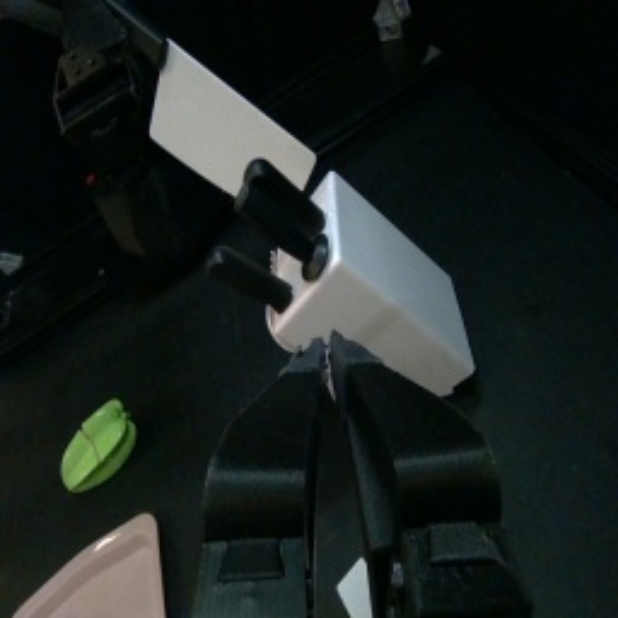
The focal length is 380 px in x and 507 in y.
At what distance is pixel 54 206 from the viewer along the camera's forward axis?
657 mm

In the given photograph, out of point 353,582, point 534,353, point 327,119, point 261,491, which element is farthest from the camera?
point 327,119

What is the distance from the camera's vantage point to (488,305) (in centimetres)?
31.5

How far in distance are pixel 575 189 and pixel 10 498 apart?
611 millimetres

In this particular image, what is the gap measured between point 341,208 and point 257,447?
17.8 cm

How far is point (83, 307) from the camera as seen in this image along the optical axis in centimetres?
53.1

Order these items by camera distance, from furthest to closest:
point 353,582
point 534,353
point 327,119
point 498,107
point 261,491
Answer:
point 327,119 → point 498,107 → point 534,353 → point 353,582 → point 261,491

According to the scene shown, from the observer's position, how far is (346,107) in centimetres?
56.4

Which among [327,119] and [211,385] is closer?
[211,385]

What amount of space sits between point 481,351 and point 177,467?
0.892 ft

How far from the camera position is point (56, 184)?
25.30 inches

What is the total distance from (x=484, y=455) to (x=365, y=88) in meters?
0.573

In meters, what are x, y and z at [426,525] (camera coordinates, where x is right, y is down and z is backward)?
(0.022, 0.031, -0.071)

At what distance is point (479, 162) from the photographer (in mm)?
412

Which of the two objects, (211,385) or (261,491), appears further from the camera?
(211,385)

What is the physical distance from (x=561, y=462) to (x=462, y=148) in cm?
29.1

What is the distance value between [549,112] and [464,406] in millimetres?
266

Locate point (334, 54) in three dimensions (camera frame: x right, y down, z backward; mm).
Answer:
(40, -327, -651)

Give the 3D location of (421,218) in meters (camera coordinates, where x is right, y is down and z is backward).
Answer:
(0.116, -0.070, -0.398)

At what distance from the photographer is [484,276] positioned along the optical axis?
331 millimetres

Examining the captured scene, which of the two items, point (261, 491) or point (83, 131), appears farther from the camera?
point (83, 131)

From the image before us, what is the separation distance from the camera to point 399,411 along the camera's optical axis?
0.290 ft

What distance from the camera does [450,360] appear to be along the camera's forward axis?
0.848 ft
